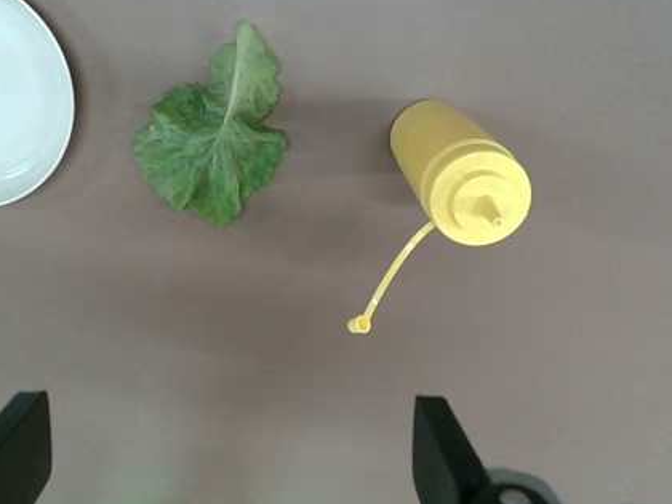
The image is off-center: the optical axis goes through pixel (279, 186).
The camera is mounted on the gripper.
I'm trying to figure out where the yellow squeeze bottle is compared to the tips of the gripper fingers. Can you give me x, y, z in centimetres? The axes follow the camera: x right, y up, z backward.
(11.9, 6.8, -20.6)

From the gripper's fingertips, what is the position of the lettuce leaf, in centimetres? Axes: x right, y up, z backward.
(-4.2, 10.1, -35.1)

